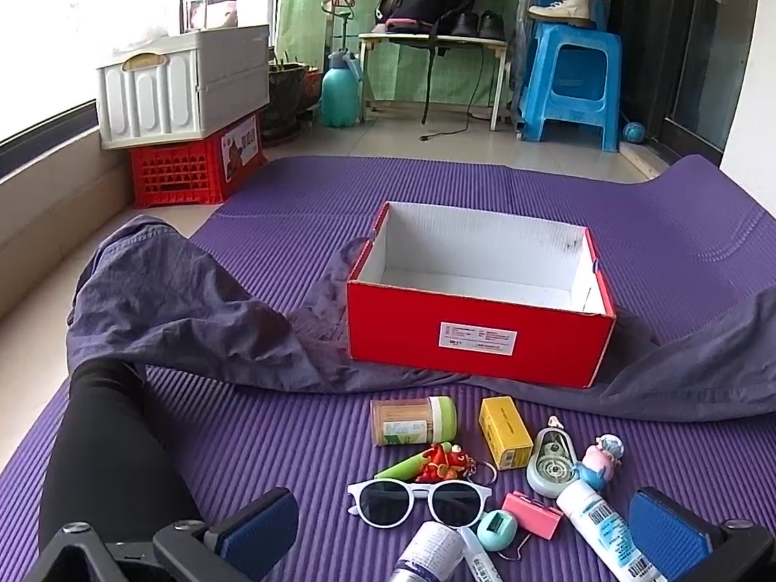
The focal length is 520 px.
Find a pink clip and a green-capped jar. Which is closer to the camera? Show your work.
Pink clip: at (533, 514), depth ~ 42.9 cm
Green-capped jar: at (413, 421), depth ~ 47.7 cm
Depths: 42.9 < 47.7
Answer: pink clip
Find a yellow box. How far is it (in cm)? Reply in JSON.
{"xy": [505, 432], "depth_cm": 48.8}
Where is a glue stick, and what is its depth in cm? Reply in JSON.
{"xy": [495, 581], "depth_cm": 37.5}
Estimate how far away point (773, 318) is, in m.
0.592
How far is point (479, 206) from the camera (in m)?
1.037
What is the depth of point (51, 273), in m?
0.725
